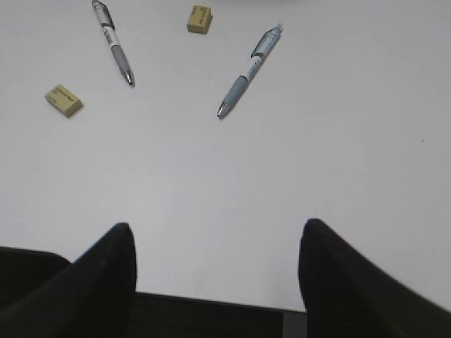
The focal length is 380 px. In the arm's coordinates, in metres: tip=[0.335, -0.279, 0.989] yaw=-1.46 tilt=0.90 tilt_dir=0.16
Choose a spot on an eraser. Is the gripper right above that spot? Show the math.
Eraser: at (59, 96)
Going straight down, the gripper lands at: (229, 320)
Gap right in the picture ~ -0.168 m
Gap up in the picture ~ 0.214 m
Picture right, in the arm's axes = (cos(yaw), sin(yaw)) = (cos(-1.46), sin(-1.46)) = (0.111, -0.994)
Picture up, in the arm's axes = (-sin(yaw), cos(yaw)) = (0.994, 0.111)
Move = gap right * picture right + gap up * picture up = -0.168 * (0.111, -0.994) + 0.214 * (0.994, 0.111) = (0.194, 0.191) m
Target = tip + move = (0.335, -0.279) + (0.194, 0.191) = (0.529, -0.088) m
Distance to move = sqrt(0.194**2 + 0.191**2) = 0.272 m
Lined up (within 0.02 m)? 0.272 >= 0.02, so no
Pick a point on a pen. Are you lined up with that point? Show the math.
Pen: at (270, 38)
Going straight down, the gripper lands at: (229, 320)
Gap right in the picture ~ 0.053 m
Gap up in the picture ~ 0.293 m
Picture right, in the arm's axes = (cos(yaw), sin(yaw)) = (cos(-1.46), sin(-1.46)) = (0.111, -0.994)
Picture up, in the arm's axes = (-sin(yaw), cos(yaw)) = (0.994, 0.111)
Move = gap right * picture right + gap up * picture up = 0.053 * (0.111, -0.994) + 0.293 * (0.994, 0.111) = (0.297, -0.020) m
Target = tip + move = (0.335, -0.279) + (0.297, -0.020) = (0.632, -0.299) m
Distance to move = sqrt(0.297**2 + (-0.020)**2) = 0.298 m
Lined up (within 0.02 m)? 0.298 >= 0.02, so no
